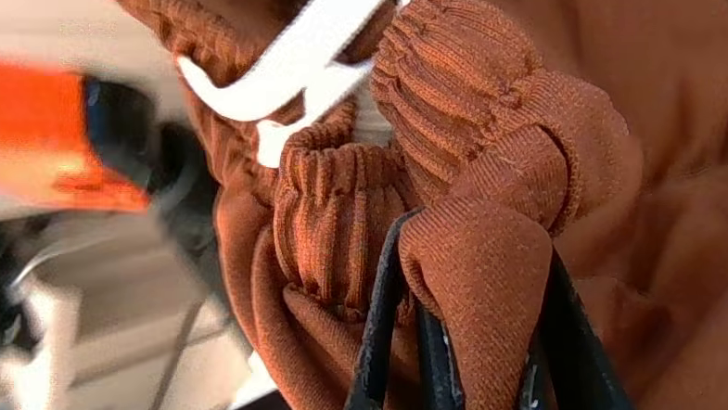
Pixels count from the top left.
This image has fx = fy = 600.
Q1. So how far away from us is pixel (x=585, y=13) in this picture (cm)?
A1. About 33.3 cm

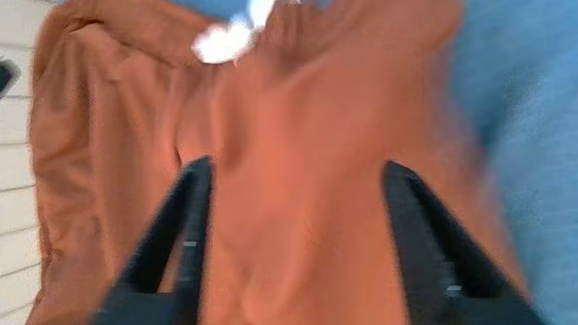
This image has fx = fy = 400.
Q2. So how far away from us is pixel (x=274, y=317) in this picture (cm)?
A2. About 23.0 cm

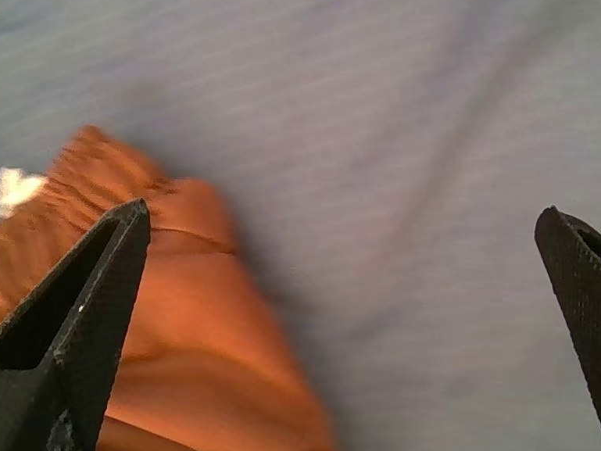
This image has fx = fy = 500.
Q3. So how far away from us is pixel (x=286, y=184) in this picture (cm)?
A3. About 19.1 cm

